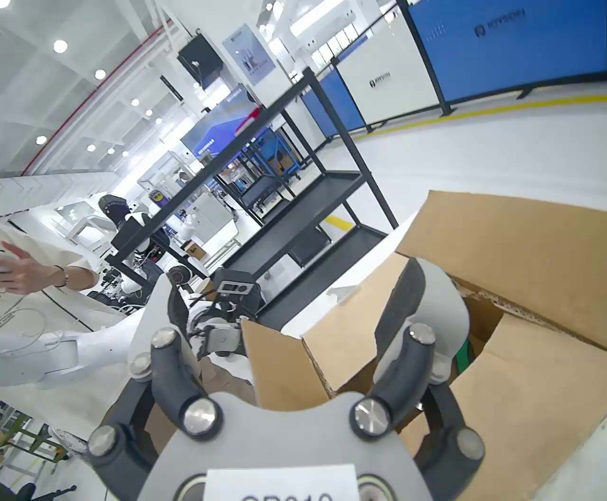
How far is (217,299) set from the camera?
16.26 inches

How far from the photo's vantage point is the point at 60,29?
2981mm

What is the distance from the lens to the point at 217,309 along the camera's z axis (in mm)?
413

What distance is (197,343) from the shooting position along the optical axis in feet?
1.204

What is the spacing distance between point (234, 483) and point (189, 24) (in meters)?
4.377

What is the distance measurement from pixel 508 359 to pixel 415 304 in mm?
219

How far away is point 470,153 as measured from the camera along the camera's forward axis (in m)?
1.602

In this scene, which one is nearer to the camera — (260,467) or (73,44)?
(260,467)

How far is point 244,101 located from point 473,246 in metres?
3.609

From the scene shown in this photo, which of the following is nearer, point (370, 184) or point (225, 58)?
point (370, 184)

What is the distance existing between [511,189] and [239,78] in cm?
347.9

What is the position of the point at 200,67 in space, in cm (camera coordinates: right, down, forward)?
(-126.5, -250.9, 300.1)

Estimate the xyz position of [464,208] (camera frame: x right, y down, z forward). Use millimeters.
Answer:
(250, -61, 324)

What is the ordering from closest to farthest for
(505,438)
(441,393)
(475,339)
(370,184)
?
(441,393) < (505,438) < (475,339) < (370,184)

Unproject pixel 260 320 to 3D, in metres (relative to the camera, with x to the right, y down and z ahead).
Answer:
(-0.165, 0.344, 1.133)

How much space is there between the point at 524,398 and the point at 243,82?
401.7cm

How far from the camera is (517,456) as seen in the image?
0.152m

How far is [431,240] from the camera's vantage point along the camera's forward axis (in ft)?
1.152

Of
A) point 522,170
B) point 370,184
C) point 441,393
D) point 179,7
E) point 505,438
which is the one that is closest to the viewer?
point 441,393

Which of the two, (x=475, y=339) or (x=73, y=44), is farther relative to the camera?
(x=73, y=44)

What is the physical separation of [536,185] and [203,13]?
13.545 ft

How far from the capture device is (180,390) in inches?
2.57

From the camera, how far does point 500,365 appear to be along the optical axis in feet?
0.666
